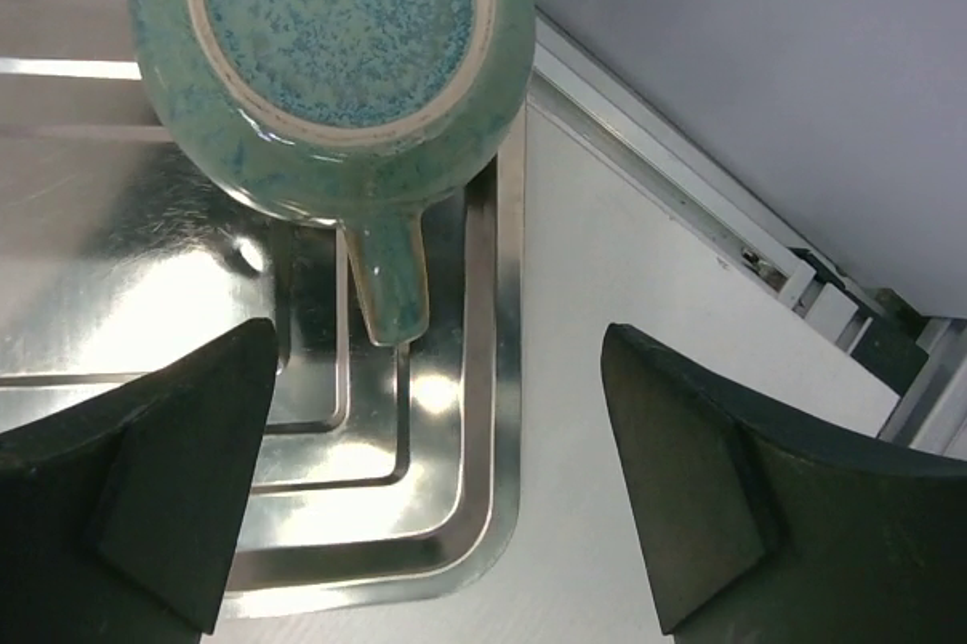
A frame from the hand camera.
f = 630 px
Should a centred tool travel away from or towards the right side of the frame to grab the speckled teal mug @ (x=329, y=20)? Away from
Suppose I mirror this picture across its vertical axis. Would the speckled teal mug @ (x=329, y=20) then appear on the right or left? Right
